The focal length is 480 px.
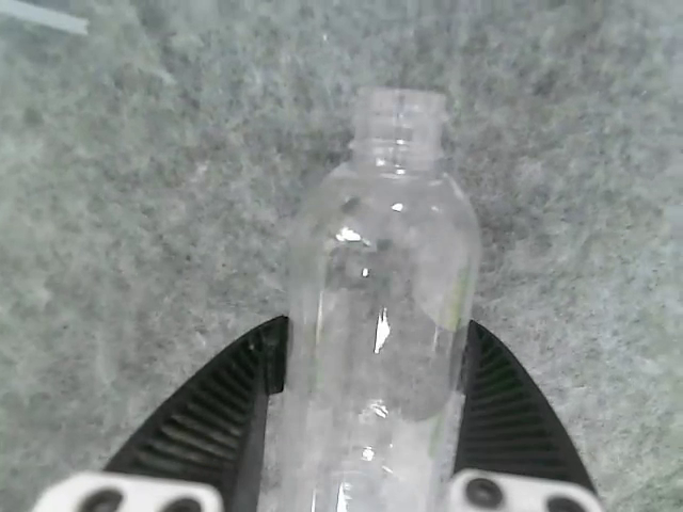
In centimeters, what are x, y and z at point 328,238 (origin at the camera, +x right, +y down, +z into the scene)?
(-0.2, -0.4, 12.2)

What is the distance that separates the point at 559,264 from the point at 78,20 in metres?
0.136

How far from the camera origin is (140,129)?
11.3cm

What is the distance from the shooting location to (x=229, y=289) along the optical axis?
0.128m

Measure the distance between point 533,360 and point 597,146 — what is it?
2.57 inches

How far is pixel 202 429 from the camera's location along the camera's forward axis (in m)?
0.090

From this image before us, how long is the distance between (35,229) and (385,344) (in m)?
0.092

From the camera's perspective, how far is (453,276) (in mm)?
129

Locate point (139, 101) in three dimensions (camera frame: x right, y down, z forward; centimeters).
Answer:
(-4.5, -3.5, 11.1)

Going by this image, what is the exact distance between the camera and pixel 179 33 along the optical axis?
0.108m

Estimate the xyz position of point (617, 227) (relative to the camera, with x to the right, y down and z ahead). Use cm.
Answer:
(8.0, -0.7, 14.0)

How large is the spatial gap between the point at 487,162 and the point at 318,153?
0.045 meters

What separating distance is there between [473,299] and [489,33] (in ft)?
0.227

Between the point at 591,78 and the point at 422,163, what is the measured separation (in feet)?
0.165

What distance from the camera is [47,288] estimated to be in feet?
0.398

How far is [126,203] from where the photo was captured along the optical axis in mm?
118

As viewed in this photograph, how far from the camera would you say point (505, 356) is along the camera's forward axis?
0.114 m

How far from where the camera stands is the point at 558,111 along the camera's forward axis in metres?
0.126
